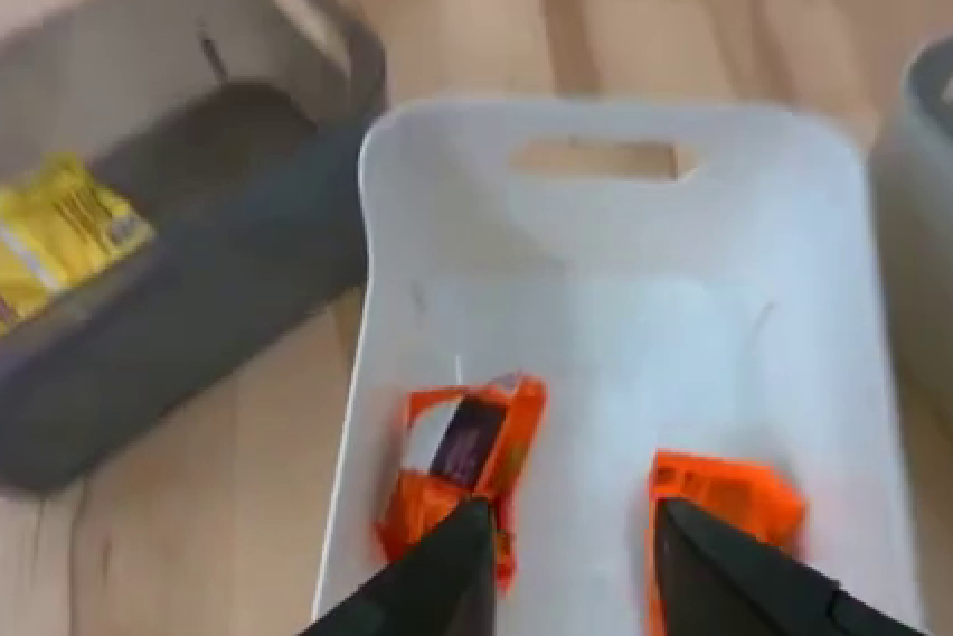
[request] Is the orange candy at (459, 449) positioned on the left of my jaws?
[reply] Yes.
[request] The orange candy at (459, 449) is the target. Which way does the white tray at (752, 258) have to move in the image to reach it, right or left?
[reply] left
[request] Direction check: does moving the dark grey tray at (215, 173) to the orange candy at (459, 449) mean going left or right in the image?
[reply] right
[request] Can you tell me whether moving the gripper 5 in forward would leave its fingertips short of the dark grey tray at (215, 173)?
[reply] Yes.
[request] In the direction the gripper is pointing, would moving 2 in leave the fingertips short of the orange candy at (459, 449)?
[reply] Yes.
